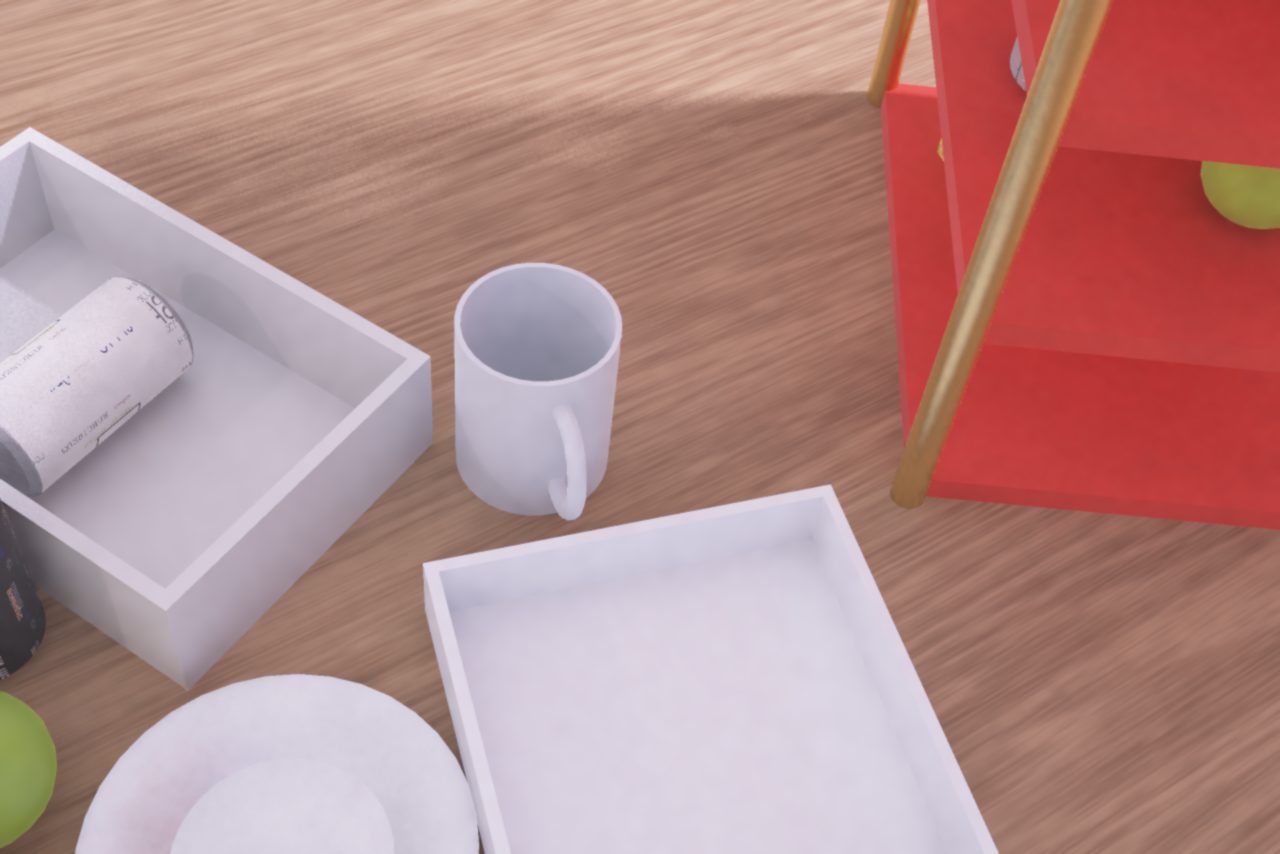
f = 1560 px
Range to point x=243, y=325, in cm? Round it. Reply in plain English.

Looks like 92 cm.

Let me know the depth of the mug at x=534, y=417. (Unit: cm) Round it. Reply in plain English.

Maybe 81 cm.

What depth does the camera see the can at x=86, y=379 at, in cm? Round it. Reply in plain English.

Close to 83 cm.

